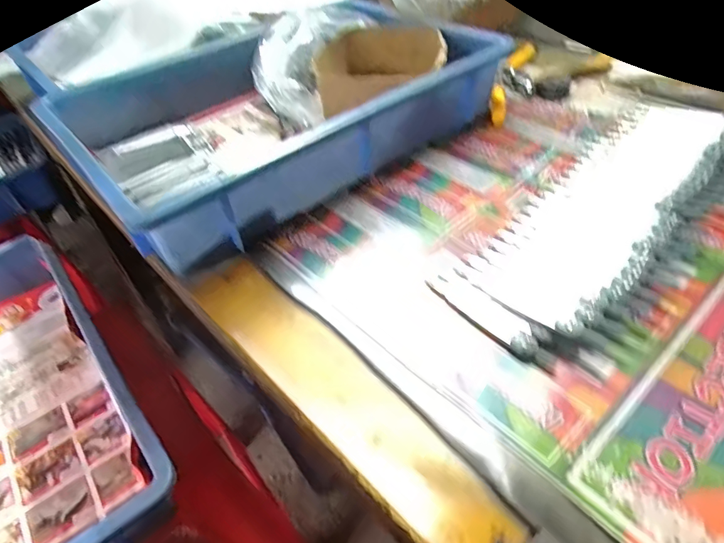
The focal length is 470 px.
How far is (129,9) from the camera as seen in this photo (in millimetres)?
669

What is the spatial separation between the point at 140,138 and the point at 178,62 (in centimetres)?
10.0

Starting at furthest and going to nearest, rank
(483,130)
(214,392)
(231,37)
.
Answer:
(214,392) > (231,37) > (483,130)

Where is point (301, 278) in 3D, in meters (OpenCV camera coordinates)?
(-0.048, 0.005, 0.379)

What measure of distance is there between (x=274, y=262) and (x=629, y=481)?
28.2 cm

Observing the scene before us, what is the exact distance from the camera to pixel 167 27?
0.770 meters

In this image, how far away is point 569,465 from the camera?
262 millimetres

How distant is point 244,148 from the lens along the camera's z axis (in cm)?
54.5

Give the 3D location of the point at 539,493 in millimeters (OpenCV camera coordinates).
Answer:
(95, 118, 252)

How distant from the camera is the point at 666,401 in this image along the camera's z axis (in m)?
0.285

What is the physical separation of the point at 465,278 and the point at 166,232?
22.9 centimetres

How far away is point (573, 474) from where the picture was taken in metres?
0.258

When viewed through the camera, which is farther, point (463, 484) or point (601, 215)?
point (601, 215)

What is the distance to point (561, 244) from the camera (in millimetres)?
379

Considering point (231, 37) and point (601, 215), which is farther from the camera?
point (231, 37)

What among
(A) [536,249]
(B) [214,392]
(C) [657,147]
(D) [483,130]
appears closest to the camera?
(A) [536,249]

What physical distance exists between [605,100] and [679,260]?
27.6 centimetres

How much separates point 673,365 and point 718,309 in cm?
6.7

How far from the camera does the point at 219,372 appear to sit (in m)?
1.191

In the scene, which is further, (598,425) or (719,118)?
(719,118)

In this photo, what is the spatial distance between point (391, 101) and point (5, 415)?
1.676 ft

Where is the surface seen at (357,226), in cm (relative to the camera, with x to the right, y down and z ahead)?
(-0.4, -4.2, 43.4)

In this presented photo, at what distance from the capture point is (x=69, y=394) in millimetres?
527
